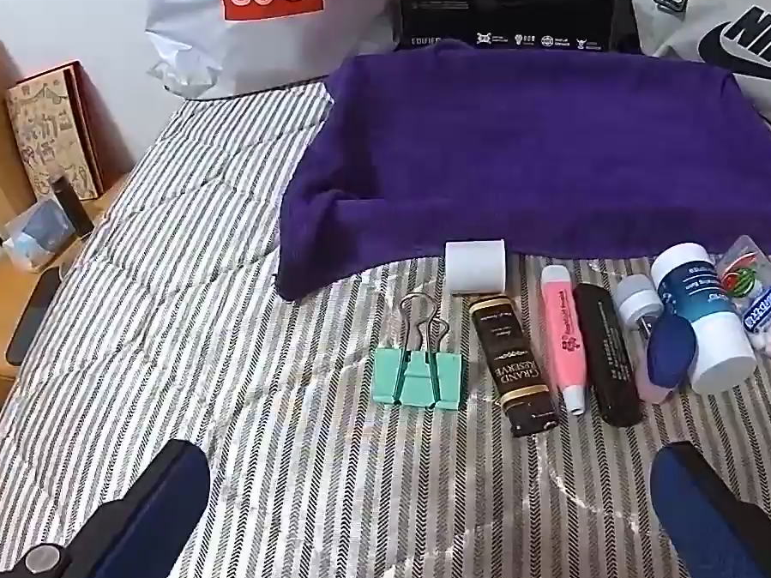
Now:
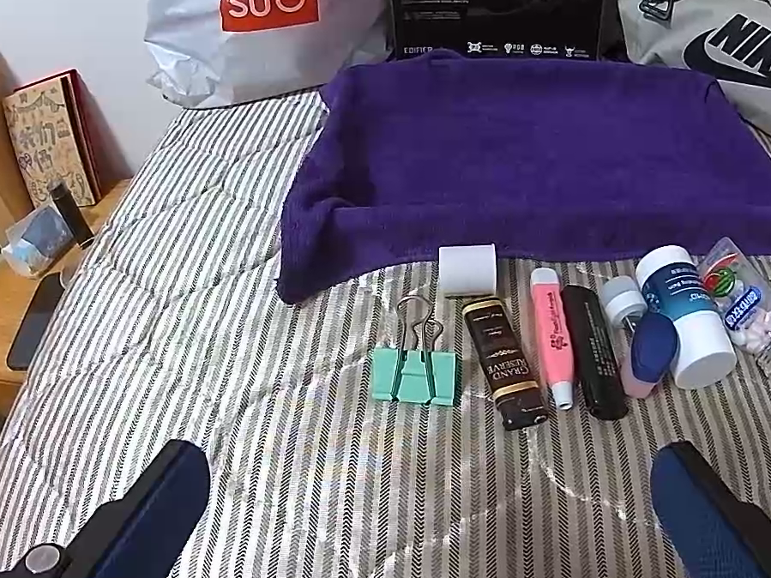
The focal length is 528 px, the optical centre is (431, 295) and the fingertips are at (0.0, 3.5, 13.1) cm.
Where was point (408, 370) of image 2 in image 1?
[412, 371]
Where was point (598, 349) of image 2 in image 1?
[611, 351]
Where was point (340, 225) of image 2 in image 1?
[341, 219]
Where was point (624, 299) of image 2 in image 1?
[639, 299]
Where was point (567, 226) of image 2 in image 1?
[579, 222]
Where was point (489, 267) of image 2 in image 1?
[498, 264]
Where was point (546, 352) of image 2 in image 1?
[557, 354]
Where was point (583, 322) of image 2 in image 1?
[596, 322]
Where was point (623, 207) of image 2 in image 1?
[638, 203]
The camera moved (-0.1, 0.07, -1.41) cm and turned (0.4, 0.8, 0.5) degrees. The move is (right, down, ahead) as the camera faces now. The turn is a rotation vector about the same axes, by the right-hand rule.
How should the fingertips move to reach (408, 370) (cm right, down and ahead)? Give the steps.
Match in image 1: (412, 371)
Lens distortion: small
Without the rotation = (412, 371) rotated by (-0.4, -0.8, -0.5) degrees = (405, 375)
Parallax in y = 375 - 370 = 5 px, too small to triangulate
Estimated depth ~ 25.7 cm
Right of the camera = (x - centre x) * depth / focal length = (408 - 431) * 25.7 / 528 = -1.1 cm
Down from the camera = (y - centre y) * depth / focal length = (370 - 295) * 25.7 / 528 = 3.7 cm
From the fingertips = (right, down, depth) - fingertips = (-1.1, 3.7, 25.7) - (0.0, 3.5, 13.1) = (-1.1, 0.2, 12.6) cm
If I closed now, would that point be between the fingertips? no
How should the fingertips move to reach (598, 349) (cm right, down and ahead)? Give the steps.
Match in image 1: (611, 351)
Lens distortion: small
Without the rotation = (611, 351) rotated by (-0.4, -0.8, -0.5) degrees = (603, 353)
Parallax in x = 603 - 598 = 5 px, too small to triangulate
Estimated depth ~ 25.8 cm
Right of the camera ~ 8.4 cm
Down from the camera ~ 2.8 cm
From the fingertips = (right, down, depth) - fingertips = (8.4, 2.8, 25.8) - (0.0, 3.5, 13.1) = (8.4, -0.7, 12.7) cm
If I closed now, would that point be between the fingertips? no
